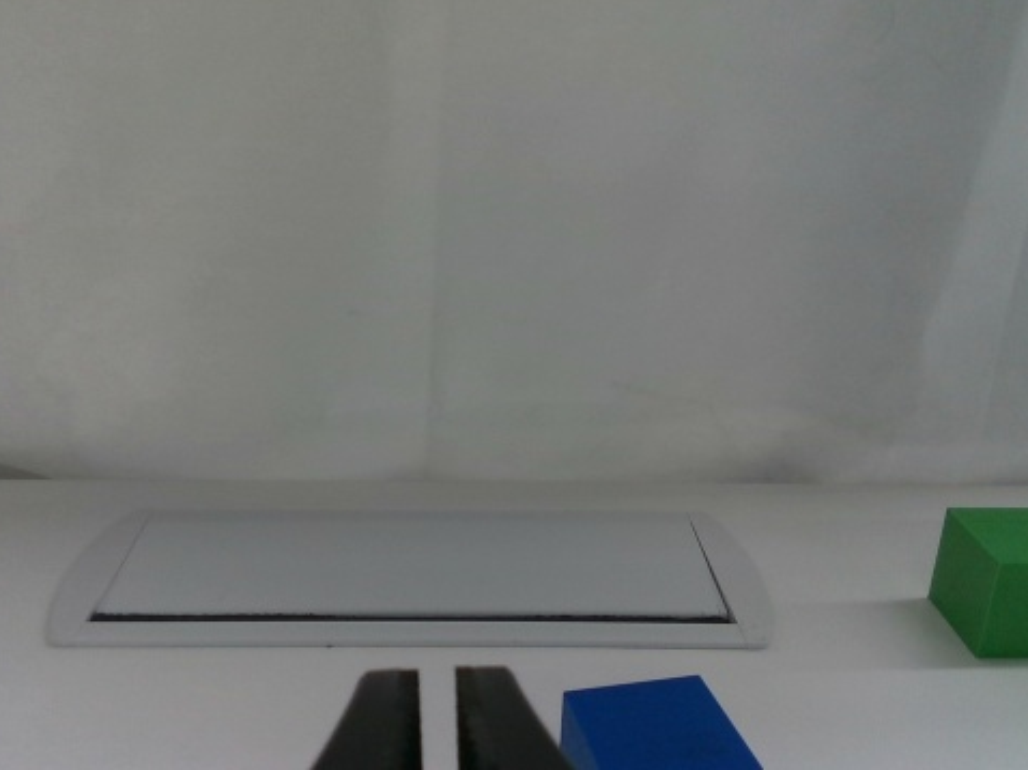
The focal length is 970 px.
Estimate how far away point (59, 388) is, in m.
0.56
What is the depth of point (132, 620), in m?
0.45
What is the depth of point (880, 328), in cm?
54.3
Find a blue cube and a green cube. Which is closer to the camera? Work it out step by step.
Blue cube: at (657, 723), depth ≈ 31.4 cm
Green cube: at (1020, 581), depth ≈ 40.9 cm
Comparison: 31.4 < 40.9
Closer: blue cube
